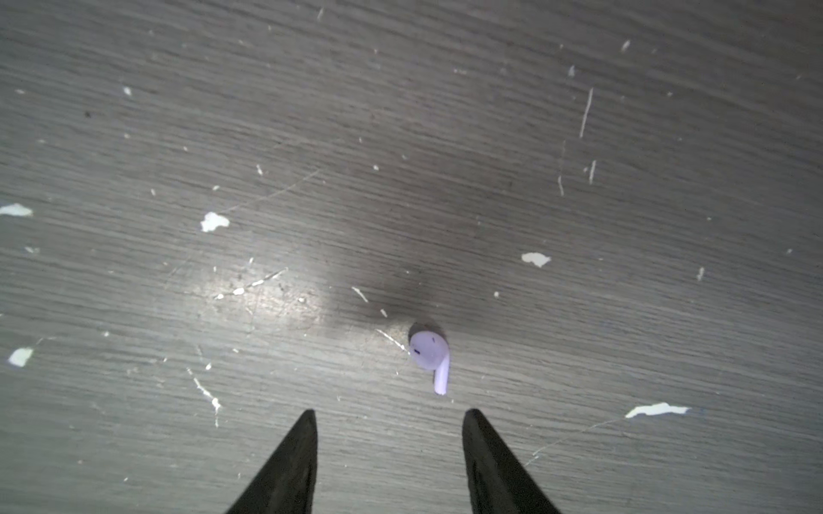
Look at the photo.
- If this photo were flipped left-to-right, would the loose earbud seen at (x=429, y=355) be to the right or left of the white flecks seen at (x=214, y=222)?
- left
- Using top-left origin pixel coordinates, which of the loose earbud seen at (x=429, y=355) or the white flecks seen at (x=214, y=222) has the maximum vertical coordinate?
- the loose earbud
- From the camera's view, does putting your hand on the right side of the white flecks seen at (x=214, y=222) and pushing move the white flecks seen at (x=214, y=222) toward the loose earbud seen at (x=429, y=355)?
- no
